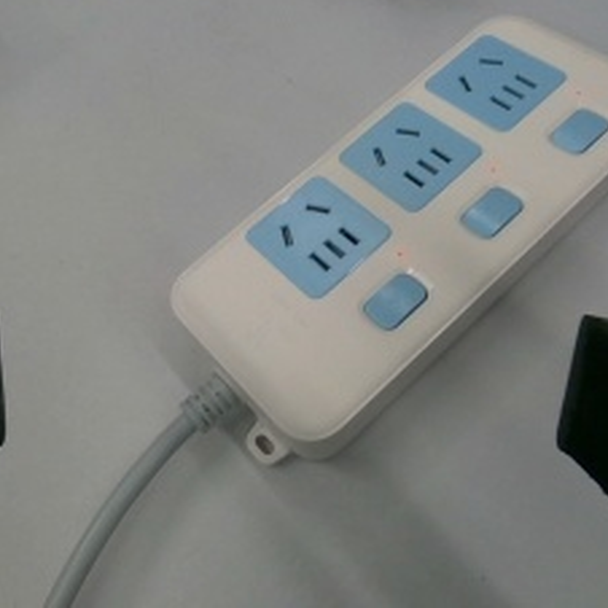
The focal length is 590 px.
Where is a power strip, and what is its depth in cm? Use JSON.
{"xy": [329, 297], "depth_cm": 17.5}
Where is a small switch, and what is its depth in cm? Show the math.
Position in the image: (399, 294)
Endpoints: (372, 322), (419, 280)
Size in pixels = √((419 − 372)² + (322 − 280)²) = 63 px
True size ≈ 1.9 cm
Depth = focal length × true size ÷ size in pixels = 590 × 1.9 ÷ 63 = 17.8 cm
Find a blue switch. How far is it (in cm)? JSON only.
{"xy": [496, 211], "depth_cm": 17.7}
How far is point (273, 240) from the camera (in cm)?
18.7
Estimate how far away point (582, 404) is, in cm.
8.6
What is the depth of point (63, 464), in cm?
19.9
